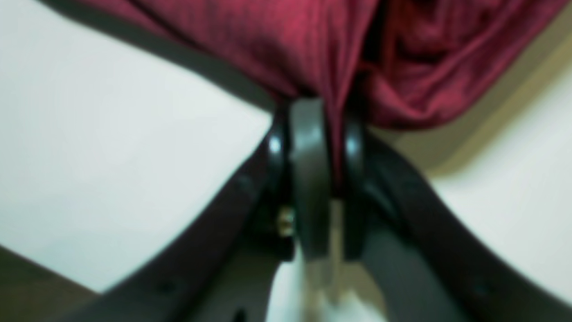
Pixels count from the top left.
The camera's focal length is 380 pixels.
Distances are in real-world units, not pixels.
Euclidean distance the spot at (419, 266) to the spot at (465, 251): 8 millimeters
camera-to-spot at (252, 293) distance: 82 millimeters
the spot at (368, 233) depth (from camera): 93 millimeters
larger camera distance the spot at (97, 28) or the spot at (419, 266): the spot at (97, 28)
lens-to-spot at (465, 251) distance: 62 millimeters
Distance (the spot at (97, 28), the spot at (252, 293)): 124 millimeters
nearer item, the spot at (435, 301) vs the spot at (533, 190): the spot at (435, 301)
